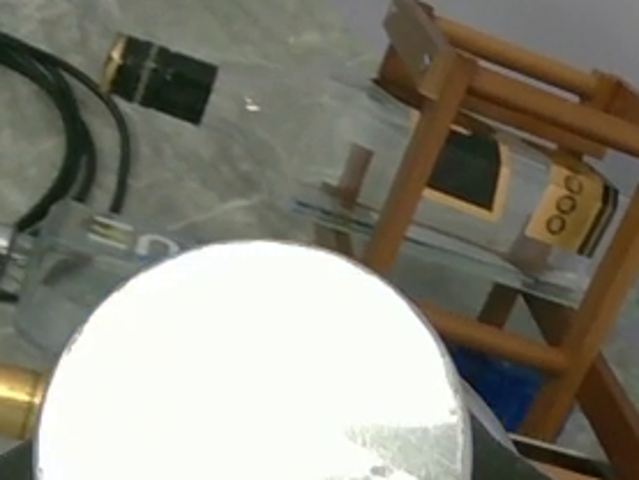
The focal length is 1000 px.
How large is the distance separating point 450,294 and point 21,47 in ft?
0.956

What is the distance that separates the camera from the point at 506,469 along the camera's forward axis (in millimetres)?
96

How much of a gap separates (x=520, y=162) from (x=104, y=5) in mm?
307

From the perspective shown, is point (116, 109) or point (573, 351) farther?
point (116, 109)

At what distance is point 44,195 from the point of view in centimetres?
55.7

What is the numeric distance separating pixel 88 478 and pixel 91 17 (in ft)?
1.920

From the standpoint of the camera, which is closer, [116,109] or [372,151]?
[372,151]

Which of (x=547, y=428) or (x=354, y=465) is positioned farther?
(x=547, y=428)

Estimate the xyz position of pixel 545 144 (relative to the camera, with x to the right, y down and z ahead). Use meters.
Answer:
(0.107, -0.045, 0.475)

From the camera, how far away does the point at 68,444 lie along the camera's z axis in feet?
0.262

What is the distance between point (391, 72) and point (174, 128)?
0.193 m

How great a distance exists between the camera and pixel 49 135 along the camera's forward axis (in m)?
0.590

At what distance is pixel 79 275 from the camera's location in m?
0.467

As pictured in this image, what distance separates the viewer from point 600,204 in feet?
1.534

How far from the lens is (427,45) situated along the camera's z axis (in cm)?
41.7

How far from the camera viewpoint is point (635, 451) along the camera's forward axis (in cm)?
39.5

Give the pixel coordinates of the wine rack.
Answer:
(573, 102)

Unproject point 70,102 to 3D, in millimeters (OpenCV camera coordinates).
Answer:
(-147, -81, 590)
